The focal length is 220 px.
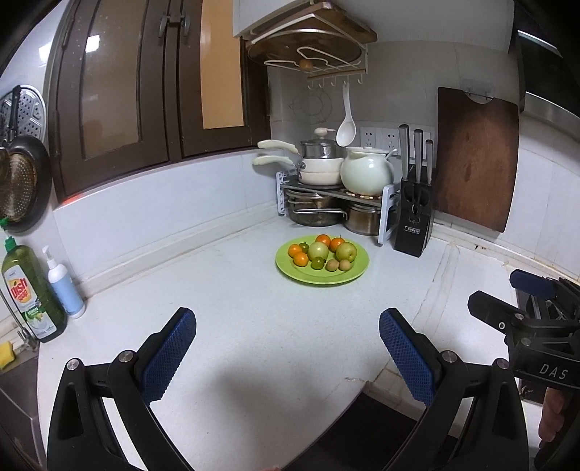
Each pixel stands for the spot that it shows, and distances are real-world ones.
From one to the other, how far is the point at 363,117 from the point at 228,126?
468mm

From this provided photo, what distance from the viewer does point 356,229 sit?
66.4 centimetres

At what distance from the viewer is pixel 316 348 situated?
1.024 ft

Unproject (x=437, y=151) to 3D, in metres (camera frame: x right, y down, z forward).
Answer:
(0.442, -0.277, 0.504)

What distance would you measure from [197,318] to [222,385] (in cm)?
15.5

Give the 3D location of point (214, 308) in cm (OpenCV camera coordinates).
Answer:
(-14.1, 12.1, 40.0)

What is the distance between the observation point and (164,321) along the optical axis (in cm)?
36.2

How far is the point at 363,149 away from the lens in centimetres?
51.2

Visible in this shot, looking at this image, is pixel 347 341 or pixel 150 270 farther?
pixel 150 270

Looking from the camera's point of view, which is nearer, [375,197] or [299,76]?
[375,197]

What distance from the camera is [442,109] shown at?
0.434 m

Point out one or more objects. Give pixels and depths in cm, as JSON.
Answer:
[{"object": "white kitchen counter", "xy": [236, 326], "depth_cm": 35.9}]

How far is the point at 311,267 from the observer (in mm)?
507

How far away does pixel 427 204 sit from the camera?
0.447 meters

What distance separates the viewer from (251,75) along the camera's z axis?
630mm

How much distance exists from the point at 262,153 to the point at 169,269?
47.7cm

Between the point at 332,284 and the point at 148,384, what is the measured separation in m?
0.424
